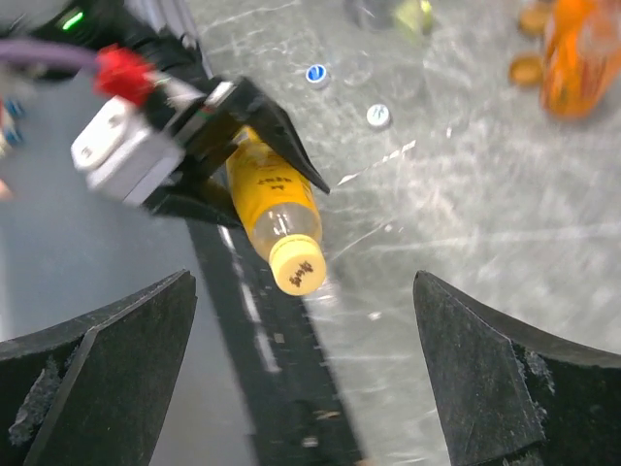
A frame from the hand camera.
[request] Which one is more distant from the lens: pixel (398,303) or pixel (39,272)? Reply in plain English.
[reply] Between pixel (39,272) and pixel (398,303), the one that lies farther from the camera is pixel (39,272).
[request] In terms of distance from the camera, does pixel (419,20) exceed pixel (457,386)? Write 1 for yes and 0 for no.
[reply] 1
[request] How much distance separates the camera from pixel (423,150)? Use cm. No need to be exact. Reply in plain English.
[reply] The camera sees pixel (423,150) at a depth of 48 cm.
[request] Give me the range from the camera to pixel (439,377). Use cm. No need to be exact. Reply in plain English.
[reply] Pixel (439,377) has a depth from the camera of 12 cm.
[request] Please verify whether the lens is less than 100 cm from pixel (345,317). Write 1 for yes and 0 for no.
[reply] 1
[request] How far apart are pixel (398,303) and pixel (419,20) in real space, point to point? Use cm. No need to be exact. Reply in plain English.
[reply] A string stretched from pixel (398,303) to pixel (419,20) would measure 37 cm.
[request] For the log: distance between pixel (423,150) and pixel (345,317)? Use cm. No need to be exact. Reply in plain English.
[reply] Taking depth into account, pixel (423,150) and pixel (345,317) are 23 cm apart.
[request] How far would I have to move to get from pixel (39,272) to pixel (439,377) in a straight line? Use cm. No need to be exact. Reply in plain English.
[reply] Going straight from pixel (39,272) to pixel (439,377) covers 72 cm.
